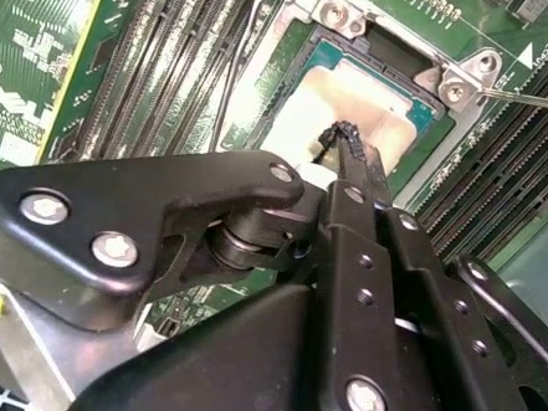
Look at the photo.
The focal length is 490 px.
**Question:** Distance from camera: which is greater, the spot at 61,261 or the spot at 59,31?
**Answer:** The spot at 59,31.

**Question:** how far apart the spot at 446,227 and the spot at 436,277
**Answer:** 9.0cm.

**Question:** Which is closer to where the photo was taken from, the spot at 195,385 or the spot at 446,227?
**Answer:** The spot at 195,385.

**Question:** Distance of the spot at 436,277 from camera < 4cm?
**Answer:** No.

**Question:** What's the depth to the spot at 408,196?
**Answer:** 18.2cm.

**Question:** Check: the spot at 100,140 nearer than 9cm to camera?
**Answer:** No.

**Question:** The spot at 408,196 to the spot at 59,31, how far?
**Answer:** 13.3cm.

